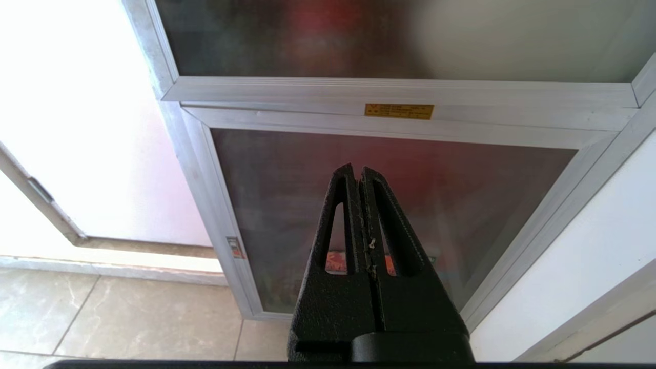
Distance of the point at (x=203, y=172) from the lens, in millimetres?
578 millimetres

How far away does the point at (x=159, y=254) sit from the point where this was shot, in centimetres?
117.4 centimetres

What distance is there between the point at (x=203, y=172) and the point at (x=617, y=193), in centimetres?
65.4 centimetres

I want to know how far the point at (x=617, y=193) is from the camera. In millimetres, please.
485 millimetres

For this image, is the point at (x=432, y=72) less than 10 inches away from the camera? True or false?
false

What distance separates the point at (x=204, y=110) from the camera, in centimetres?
47.8 centimetres

